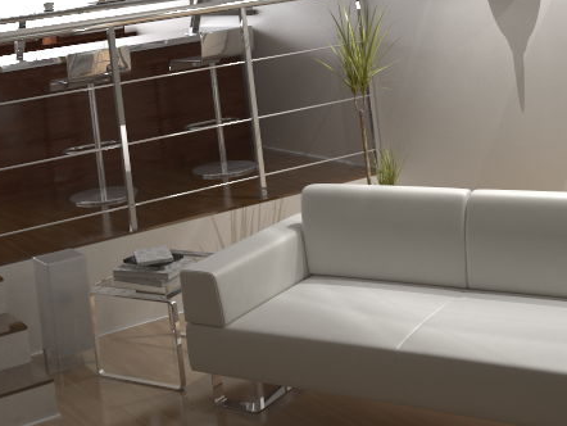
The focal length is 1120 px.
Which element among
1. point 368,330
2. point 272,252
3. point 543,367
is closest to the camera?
point 543,367

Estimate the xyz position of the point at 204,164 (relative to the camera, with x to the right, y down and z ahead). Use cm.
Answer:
(-48, -29, 694)

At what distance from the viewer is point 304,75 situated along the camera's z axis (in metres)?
6.80

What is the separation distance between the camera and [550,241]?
425 centimetres

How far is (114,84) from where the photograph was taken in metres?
5.41

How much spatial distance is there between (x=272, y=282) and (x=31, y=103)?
2.54 m

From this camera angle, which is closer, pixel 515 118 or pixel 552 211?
pixel 552 211

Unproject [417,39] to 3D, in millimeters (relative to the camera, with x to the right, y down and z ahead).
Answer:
(697, -891, 5853)

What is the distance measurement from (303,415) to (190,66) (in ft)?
9.46

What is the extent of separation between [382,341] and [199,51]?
345 centimetres

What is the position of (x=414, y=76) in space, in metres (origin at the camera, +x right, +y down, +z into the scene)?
(0.69, -0.71, 5.94)

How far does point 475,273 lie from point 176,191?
7.69ft

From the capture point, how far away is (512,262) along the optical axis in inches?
170

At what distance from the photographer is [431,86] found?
230 inches

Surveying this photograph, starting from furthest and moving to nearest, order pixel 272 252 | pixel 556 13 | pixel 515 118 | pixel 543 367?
pixel 515 118
pixel 556 13
pixel 272 252
pixel 543 367

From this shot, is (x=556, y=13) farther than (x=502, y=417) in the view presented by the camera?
Yes

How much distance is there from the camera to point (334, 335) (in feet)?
13.5

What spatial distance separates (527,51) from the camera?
5234 millimetres

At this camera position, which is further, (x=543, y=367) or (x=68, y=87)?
(x=68, y=87)

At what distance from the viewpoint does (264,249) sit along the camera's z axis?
4587 millimetres

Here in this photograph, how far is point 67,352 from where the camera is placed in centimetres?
512

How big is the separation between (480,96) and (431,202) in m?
1.25

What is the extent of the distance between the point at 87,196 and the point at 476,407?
3081mm
